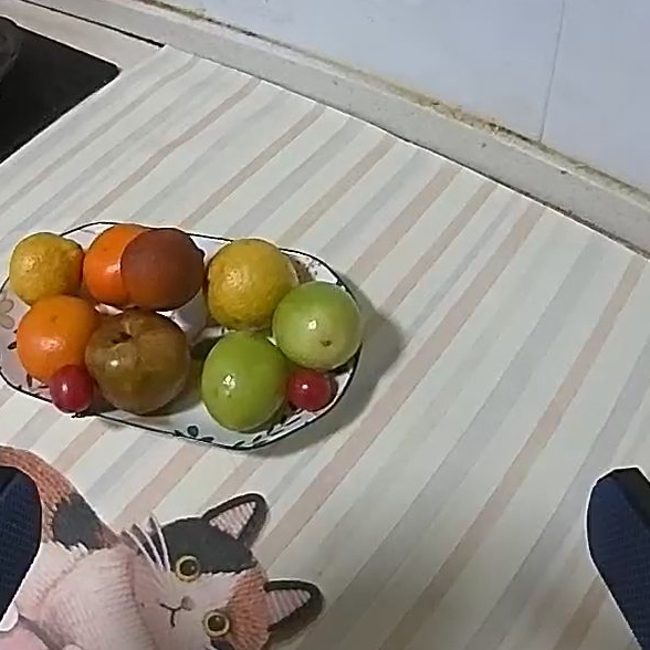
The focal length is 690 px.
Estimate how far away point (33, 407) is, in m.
0.460
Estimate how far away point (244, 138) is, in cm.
61.8
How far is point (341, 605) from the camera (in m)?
0.366
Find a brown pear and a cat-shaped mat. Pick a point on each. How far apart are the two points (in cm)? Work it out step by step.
Brown pear: at (136, 363), depth ~ 40.0 cm
Cat-shaped mat: at (139, 569), depth ~ 38.5 cm
Difference across the image ~ 12.8 cm
Depth difference = 40.0 - 38.5 = 1.5 cm
Distance = sqrt(difference across the image**2 + depth difference**2) = sqrt(12.8**2 + 1.5**2) = 12.9 cm
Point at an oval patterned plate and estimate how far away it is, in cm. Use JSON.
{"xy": [4, 371], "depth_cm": 44.8}
